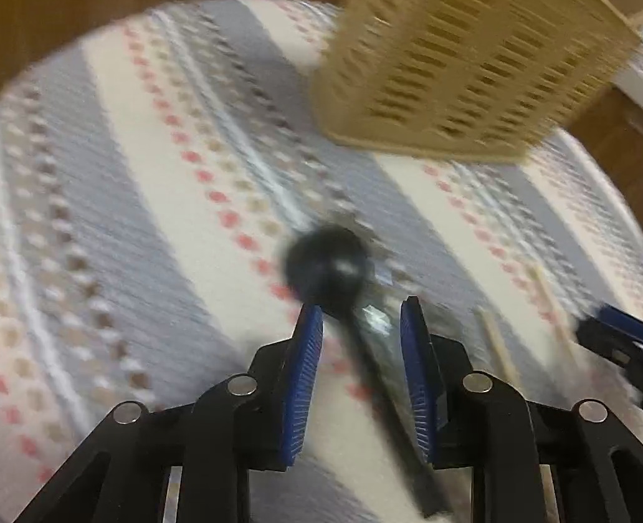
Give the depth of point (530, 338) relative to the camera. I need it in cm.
About 19.5 centimetres.

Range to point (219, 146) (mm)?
About 181 millimetres.

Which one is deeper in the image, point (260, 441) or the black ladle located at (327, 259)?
The black ladle located at (327, 259).

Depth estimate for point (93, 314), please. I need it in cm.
About 12.9 centimetres.

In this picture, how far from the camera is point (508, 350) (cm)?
About 18.7 centimetres.

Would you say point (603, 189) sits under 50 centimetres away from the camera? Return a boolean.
True

